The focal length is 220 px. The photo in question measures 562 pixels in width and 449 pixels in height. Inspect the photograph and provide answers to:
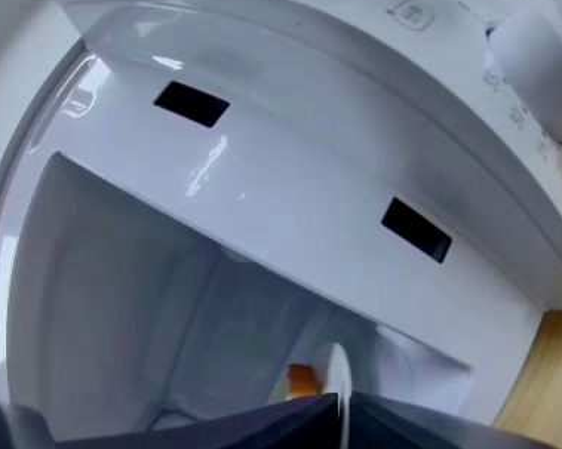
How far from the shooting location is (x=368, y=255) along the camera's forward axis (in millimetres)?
57

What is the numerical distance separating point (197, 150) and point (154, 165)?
1.3 centimetres

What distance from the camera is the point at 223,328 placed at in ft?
0.977

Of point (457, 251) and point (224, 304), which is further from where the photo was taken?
point (224, 304)

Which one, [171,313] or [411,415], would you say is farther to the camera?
[171,313]

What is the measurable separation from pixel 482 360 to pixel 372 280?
0.192 feet

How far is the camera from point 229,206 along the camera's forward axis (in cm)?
6.0

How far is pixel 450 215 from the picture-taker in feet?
0.185

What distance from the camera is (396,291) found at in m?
0.055

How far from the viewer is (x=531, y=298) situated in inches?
2.06

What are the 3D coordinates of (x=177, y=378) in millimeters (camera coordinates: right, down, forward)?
(-170, 215, 284)

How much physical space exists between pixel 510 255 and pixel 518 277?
15mm

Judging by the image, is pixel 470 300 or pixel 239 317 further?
pixel 239 317

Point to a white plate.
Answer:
[335,380]

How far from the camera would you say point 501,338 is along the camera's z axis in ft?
0.165

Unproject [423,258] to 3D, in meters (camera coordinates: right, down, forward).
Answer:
(0.041, 0.008, 0.057)

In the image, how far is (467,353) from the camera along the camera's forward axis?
5.1cm

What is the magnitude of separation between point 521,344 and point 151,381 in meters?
0.396
